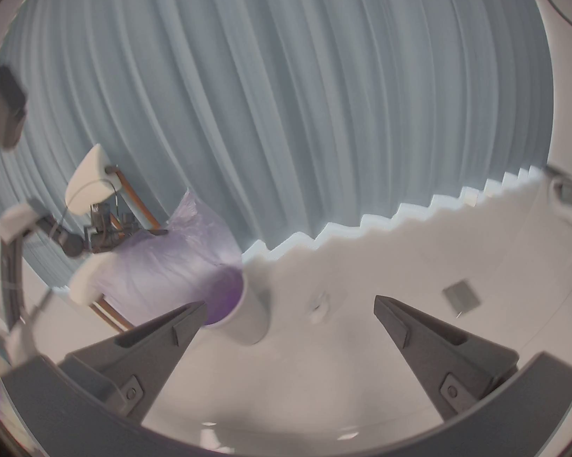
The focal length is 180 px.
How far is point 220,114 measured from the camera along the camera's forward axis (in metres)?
0.524

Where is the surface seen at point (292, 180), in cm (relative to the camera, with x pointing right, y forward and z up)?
(2.5, 69.6, 18.9)

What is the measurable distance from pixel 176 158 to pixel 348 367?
90.7 centimetres

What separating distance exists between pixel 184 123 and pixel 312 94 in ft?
1.578

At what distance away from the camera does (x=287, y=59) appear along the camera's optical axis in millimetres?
449

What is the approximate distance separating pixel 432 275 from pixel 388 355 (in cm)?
32.5

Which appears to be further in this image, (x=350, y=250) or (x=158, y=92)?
(x=350, y=250)

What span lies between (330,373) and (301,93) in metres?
0.893

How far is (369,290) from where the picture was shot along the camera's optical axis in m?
0.594

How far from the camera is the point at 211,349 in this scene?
0.611m

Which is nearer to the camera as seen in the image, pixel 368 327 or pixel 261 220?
pixel 368 327

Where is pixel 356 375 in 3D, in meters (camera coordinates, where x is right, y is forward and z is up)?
(0.194, 0.411, -0.422)

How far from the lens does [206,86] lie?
0.456 meters

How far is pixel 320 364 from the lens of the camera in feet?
1.544

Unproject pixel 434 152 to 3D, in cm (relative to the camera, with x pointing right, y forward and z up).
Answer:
(61.8, 57.3, 30.5)

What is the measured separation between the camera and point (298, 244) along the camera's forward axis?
0.903 metres

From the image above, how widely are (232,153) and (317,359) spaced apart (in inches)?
29.17

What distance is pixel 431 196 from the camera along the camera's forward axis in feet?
2.302

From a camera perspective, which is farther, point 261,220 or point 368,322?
point 261,220

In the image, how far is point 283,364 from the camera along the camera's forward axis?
50.5cm

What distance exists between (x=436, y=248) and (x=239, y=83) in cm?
97.6
